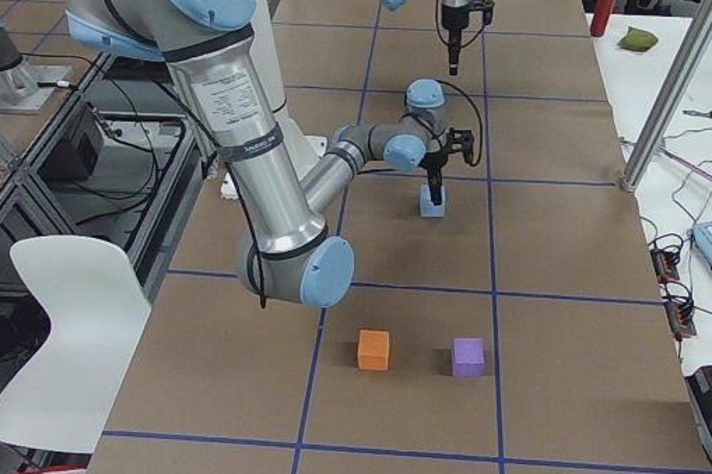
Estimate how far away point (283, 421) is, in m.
1.05
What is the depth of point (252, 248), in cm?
85.8
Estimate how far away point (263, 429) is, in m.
1.04
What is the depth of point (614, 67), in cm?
196.8
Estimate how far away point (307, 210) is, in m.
0.78
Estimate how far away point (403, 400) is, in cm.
107.6
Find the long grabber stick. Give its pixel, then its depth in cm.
(679, 160), 165.7 cm
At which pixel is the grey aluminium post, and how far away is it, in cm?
(686, 72), 113.6 cm
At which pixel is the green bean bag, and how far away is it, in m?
(635, 38), 2.038 m
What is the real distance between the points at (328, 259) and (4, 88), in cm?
160.7
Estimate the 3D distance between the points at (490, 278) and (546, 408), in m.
0.35
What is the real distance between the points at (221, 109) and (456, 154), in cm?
63.1
